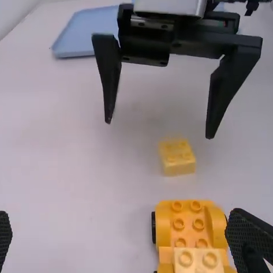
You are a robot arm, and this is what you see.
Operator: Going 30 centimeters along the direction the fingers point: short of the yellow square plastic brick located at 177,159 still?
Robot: no
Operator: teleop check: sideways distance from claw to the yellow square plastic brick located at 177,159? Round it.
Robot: Maybe 6 centimeters right.
